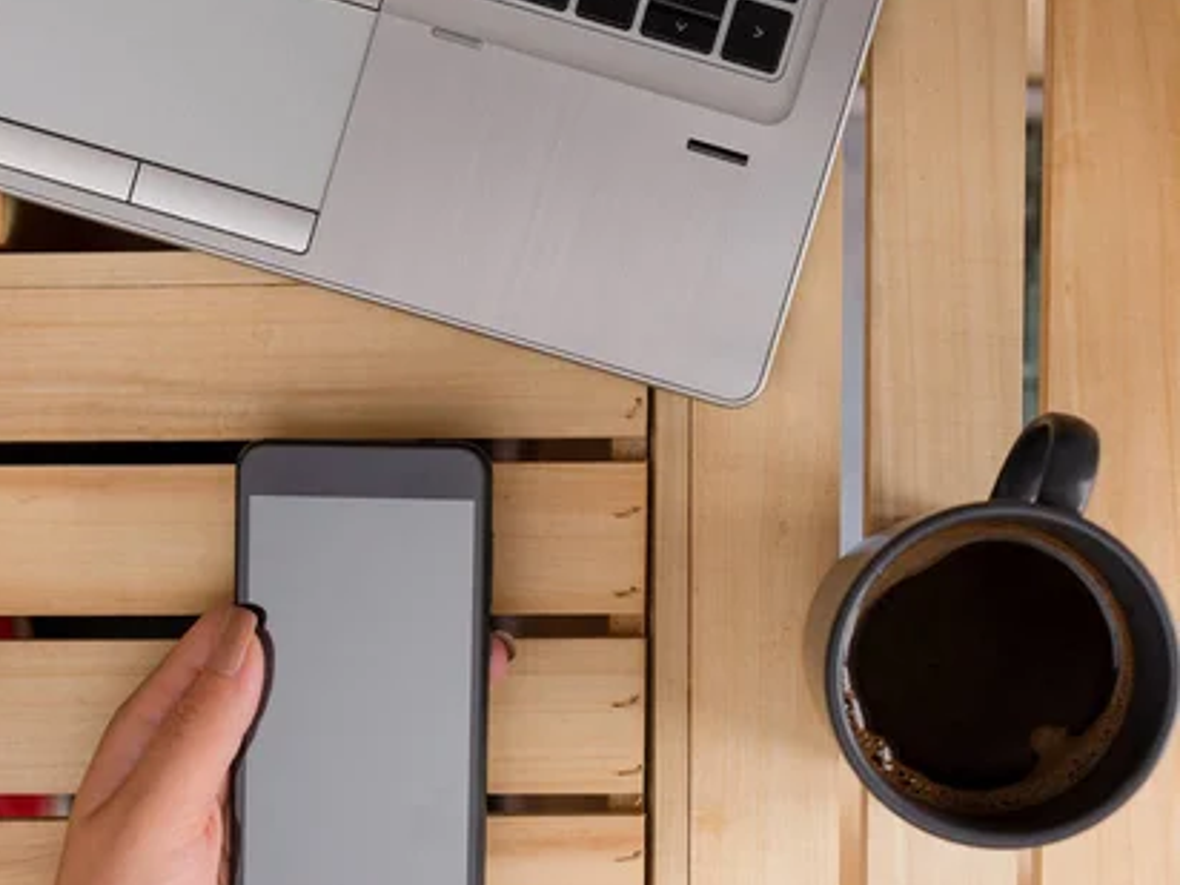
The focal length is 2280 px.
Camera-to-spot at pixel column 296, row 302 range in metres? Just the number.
0.722
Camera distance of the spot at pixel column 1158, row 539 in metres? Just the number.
0.710
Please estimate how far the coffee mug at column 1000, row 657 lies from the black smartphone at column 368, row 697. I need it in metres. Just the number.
0.190
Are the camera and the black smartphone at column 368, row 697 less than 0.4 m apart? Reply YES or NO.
NO
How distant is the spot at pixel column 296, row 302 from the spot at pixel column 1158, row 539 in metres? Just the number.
0.279
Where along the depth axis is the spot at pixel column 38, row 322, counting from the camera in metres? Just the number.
0.728
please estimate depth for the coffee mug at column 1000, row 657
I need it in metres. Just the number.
0.670
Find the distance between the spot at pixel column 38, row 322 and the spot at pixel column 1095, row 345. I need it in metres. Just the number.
0.332
